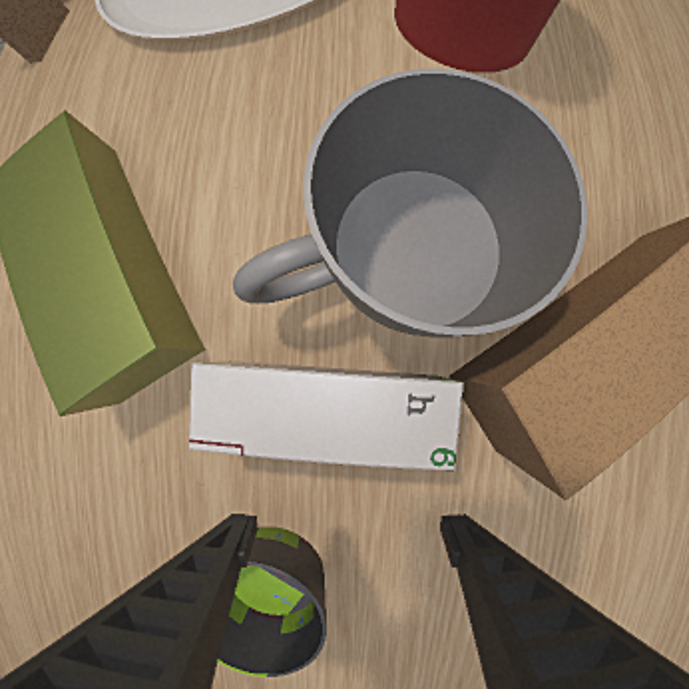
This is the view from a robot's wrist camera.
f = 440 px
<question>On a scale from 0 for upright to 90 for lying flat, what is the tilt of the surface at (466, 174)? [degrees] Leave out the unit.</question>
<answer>6</answer>
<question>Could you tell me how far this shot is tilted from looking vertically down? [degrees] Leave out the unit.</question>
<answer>2</answer>
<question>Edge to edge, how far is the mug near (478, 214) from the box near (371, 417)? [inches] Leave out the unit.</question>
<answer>0.6</answer>
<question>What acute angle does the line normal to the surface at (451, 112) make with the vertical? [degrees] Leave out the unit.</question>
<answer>88</answer>
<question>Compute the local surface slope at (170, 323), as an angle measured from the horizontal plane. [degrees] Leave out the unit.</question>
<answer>90</answer>
